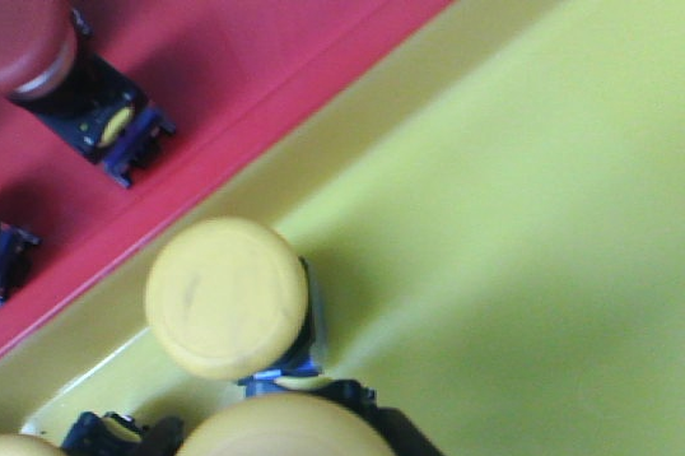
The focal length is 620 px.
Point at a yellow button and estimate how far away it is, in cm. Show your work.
Position in the image: (228, 292)
Edge pixels: (170, 353), (284, 240)
Span in pixels = sqrt((284 - 170)**2 + (353 - 240)**2) = 161 px
Physical span ~ 3.7 cm
Distance from the camera = focal length * physical span / span in pixels = 620 * 3.7 / 161 = 14.2 cm
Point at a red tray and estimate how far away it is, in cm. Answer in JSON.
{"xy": [236, 70], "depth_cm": 23.5}
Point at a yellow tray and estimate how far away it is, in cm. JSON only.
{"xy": [479, 203], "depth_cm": 20.8}
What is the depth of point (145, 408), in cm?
21.8
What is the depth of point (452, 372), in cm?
20.0
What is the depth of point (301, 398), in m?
0.10
